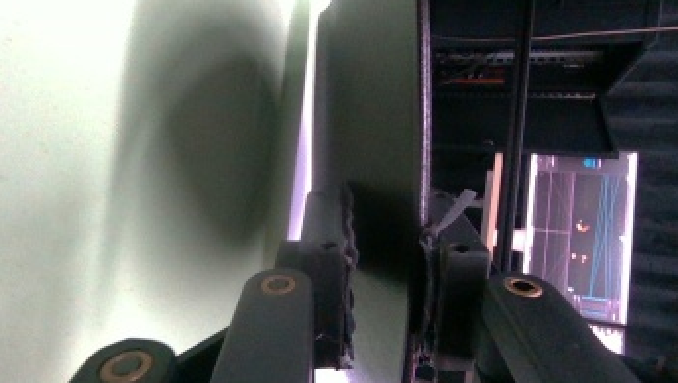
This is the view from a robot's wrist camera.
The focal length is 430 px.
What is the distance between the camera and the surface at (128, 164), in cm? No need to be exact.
17
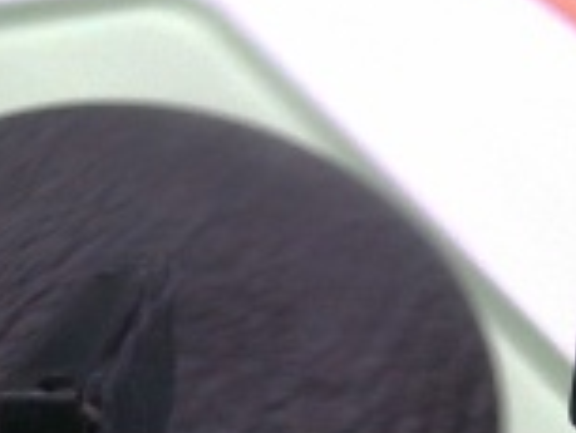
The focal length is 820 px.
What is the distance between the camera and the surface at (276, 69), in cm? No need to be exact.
38
